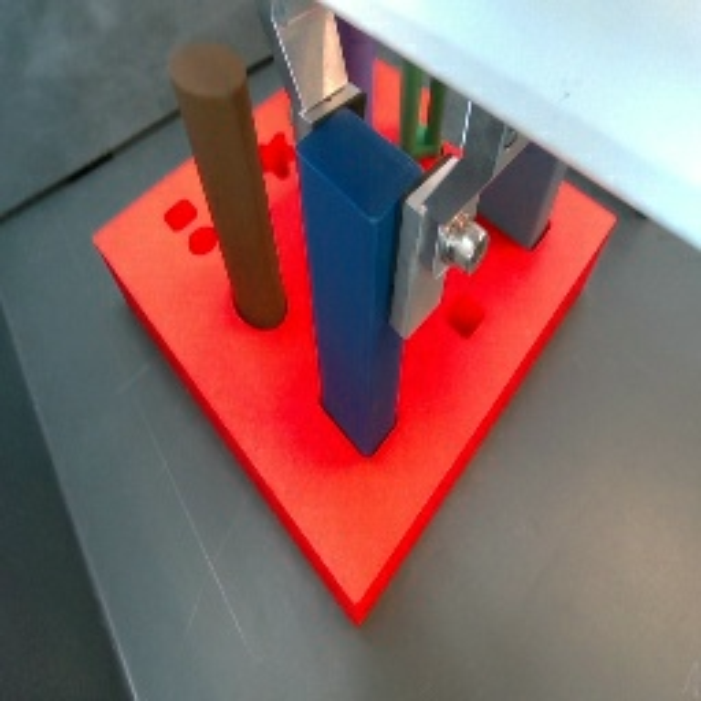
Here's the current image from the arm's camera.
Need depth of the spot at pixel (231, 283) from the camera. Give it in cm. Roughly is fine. 22 cm
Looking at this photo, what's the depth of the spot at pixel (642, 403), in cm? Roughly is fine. 26 cm
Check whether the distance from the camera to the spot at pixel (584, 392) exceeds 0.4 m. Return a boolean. false
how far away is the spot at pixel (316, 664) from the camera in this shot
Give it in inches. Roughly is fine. 8 in
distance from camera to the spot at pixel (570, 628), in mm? 211 mm
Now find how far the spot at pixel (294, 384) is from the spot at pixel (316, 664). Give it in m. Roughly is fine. 0.10 m
